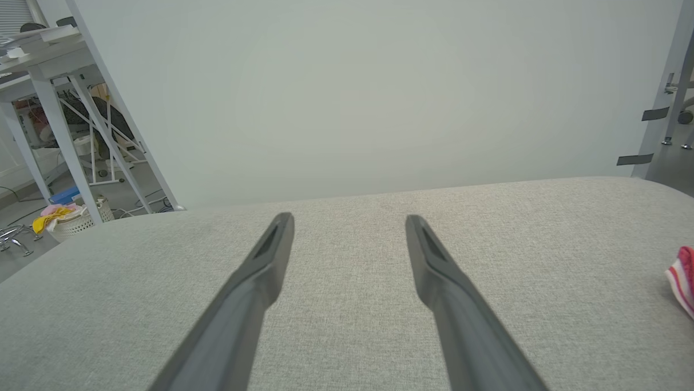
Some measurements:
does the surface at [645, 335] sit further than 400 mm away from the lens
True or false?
false
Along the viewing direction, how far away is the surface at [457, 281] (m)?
It's roughly 0.075 m from the lens.
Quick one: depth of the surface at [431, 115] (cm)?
58.9 cm.
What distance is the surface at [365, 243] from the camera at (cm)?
It's roughly 33.7 cm from the lens.
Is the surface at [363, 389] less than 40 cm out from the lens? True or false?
true
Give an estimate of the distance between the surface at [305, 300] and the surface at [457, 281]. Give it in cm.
roughly 22.5 cm
